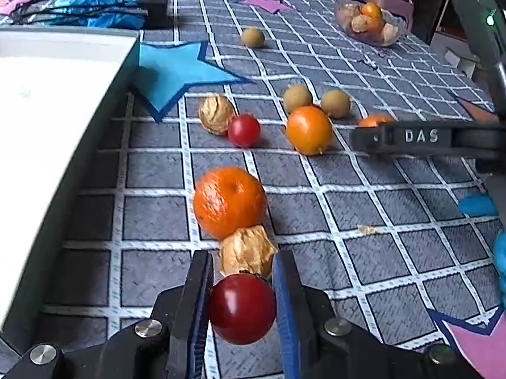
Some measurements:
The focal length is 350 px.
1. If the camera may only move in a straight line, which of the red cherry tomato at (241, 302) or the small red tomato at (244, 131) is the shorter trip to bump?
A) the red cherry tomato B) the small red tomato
A)
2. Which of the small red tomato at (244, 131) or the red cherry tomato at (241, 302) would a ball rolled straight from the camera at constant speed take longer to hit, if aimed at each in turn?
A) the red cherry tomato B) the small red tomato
B)
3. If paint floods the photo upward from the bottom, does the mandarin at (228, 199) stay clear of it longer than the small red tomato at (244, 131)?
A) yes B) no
B)
